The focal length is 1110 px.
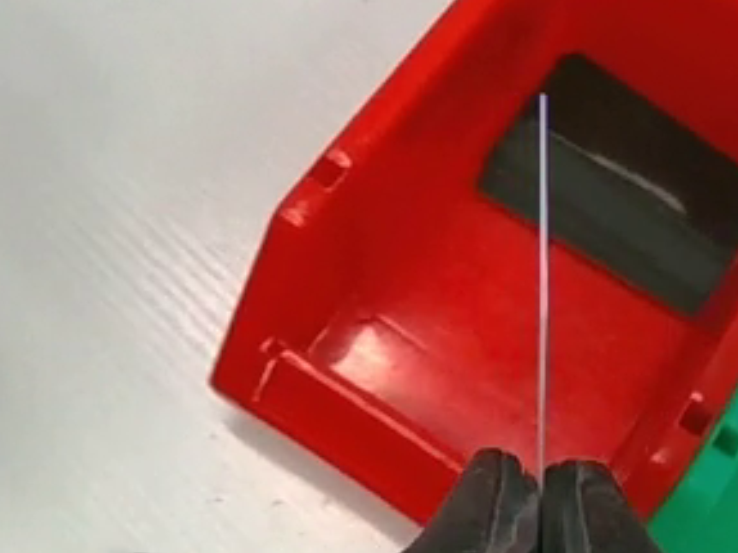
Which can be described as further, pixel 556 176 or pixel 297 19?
pixel 297 19

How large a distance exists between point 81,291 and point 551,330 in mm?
146

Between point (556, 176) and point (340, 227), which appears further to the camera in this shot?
point (556, 176)

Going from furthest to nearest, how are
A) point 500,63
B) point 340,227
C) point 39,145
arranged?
point 39,145
point 500,63
point 340,227

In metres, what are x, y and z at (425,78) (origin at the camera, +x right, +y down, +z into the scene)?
(0.016, -0.052, 0.297)

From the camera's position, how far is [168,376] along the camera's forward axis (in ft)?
1.155

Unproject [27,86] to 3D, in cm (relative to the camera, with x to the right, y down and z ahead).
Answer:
(-10.8, -6.1, 38.4)

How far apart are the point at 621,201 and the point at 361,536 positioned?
0.446 feet

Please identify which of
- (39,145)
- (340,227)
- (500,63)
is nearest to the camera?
(340,227)

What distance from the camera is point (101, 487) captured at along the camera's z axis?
0.341 metres

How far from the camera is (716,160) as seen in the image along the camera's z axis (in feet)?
1.193

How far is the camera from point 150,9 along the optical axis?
39.4 cm

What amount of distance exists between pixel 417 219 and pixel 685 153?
0.093 meters

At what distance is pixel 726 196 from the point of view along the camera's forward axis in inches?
14.18

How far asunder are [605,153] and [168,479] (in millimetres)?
173

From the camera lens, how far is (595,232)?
0.359 meters

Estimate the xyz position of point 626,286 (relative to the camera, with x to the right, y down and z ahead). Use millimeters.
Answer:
(85, 3, 357)

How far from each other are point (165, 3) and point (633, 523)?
322mm

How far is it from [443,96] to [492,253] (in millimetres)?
67

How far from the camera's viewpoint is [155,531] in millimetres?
337

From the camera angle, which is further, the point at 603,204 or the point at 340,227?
the point at 603,204

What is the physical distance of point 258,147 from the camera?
0.377 meters

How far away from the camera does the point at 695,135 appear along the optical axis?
36.6cm
